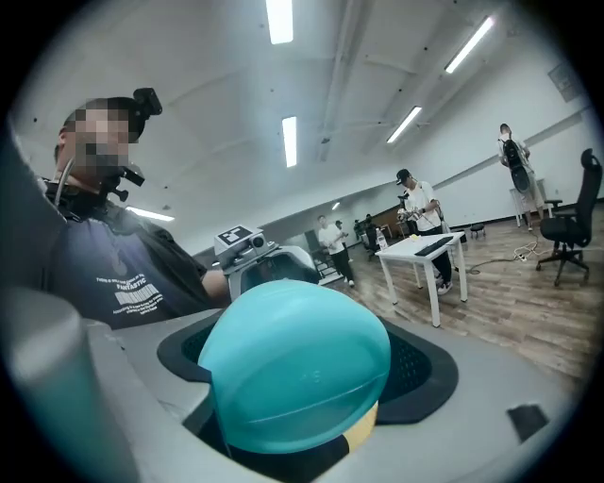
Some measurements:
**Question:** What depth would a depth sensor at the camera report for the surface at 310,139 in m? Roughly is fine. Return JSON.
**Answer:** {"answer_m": 3.2}

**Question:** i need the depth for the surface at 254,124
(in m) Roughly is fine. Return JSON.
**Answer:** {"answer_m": 2.4}

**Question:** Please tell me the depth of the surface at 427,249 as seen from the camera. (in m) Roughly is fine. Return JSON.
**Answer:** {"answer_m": 1.1}

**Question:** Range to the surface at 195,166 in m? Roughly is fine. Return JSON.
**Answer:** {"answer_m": 2.8}

